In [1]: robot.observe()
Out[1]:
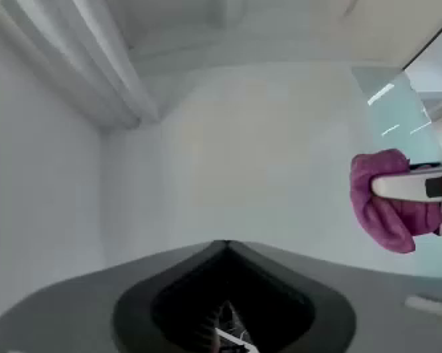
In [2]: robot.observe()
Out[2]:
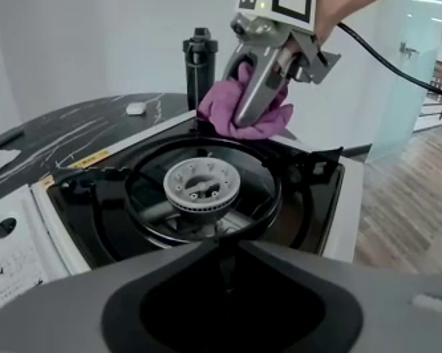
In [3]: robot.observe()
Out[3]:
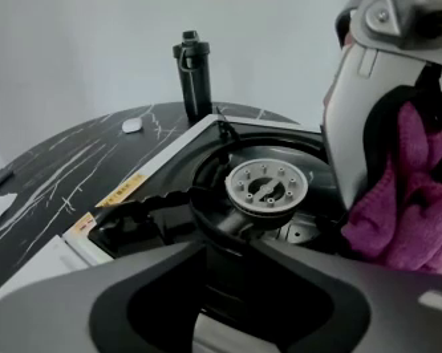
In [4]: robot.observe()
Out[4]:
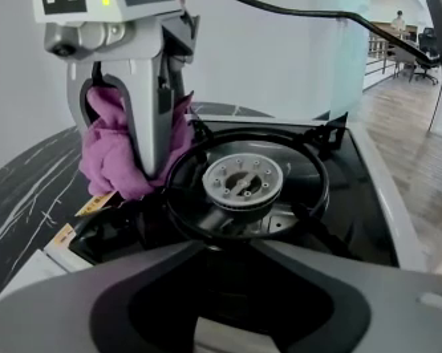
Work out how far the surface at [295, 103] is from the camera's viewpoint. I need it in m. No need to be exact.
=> 1.5 m.
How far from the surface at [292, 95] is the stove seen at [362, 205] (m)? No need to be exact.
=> 1.5 m.
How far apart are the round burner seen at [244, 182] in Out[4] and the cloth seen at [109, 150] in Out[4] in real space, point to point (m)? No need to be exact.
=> 0.1 m.
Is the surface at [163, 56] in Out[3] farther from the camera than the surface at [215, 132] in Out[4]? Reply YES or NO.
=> YES.
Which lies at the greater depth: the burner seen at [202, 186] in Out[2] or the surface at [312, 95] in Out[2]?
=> The surface at [312, 95] in Out[2].
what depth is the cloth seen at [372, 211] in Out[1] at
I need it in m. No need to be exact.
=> 0.2 m.
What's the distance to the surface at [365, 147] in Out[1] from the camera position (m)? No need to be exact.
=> 1.5 m.
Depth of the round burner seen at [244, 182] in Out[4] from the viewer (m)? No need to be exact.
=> 0.2 m.
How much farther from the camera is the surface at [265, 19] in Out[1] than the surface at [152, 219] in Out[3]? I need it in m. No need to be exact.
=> 1.5 m.
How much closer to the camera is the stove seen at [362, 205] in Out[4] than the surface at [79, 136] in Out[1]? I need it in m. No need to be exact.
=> 1.1 m.
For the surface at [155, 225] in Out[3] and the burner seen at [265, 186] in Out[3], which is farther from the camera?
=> The burner seen at [265, 186] in Out[3].
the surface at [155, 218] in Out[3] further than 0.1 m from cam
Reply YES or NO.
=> YES.
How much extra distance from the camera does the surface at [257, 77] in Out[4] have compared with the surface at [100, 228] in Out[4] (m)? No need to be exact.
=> 1.0 m.
